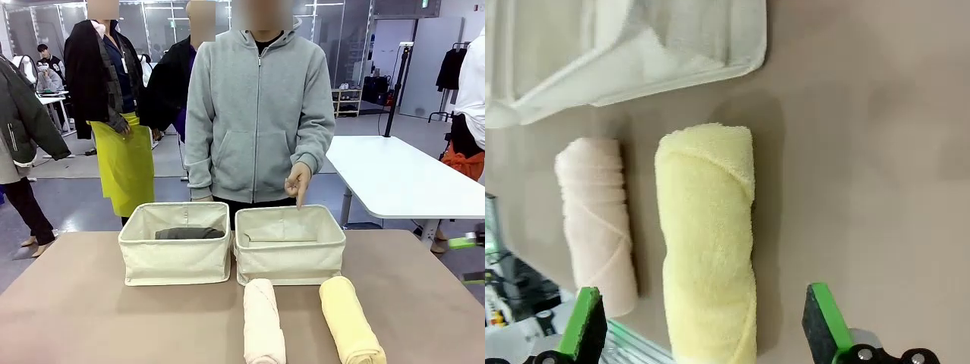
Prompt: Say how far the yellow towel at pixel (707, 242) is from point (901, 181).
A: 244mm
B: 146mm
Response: B

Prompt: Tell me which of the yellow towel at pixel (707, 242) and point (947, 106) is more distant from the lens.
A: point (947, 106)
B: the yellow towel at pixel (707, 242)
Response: B

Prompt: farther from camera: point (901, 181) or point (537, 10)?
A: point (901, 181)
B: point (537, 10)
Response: B

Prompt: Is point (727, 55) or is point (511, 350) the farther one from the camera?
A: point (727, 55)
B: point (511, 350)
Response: B

